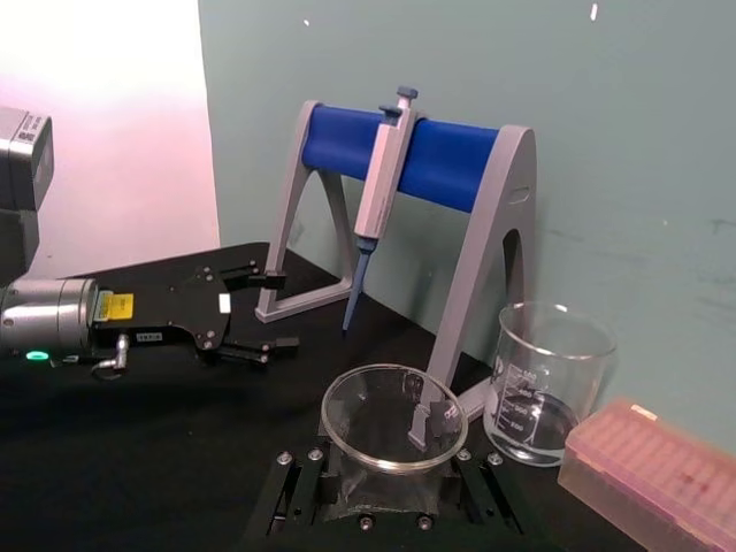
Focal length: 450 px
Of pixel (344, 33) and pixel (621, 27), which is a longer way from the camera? pixel (344, 33)
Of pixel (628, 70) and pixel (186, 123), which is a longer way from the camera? pixel (186, 123)
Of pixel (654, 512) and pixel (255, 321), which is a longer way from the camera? pixel (255, 321)
